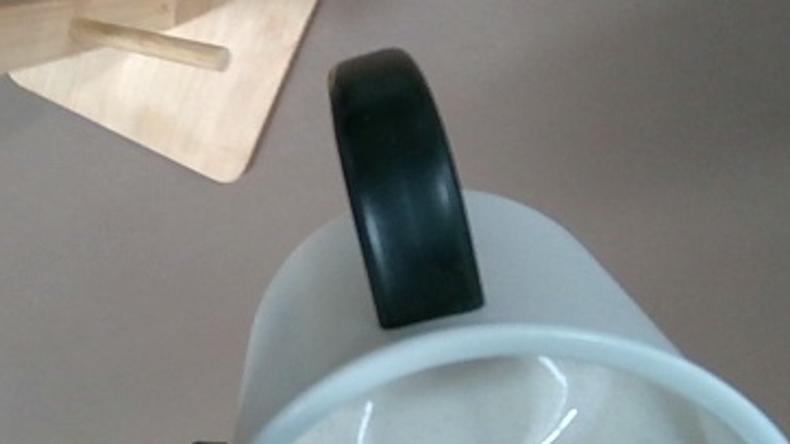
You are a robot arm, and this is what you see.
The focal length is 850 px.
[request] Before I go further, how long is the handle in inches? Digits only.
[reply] 1.6
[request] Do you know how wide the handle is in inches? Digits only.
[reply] 0.6
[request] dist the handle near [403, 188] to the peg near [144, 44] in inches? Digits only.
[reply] 10.3
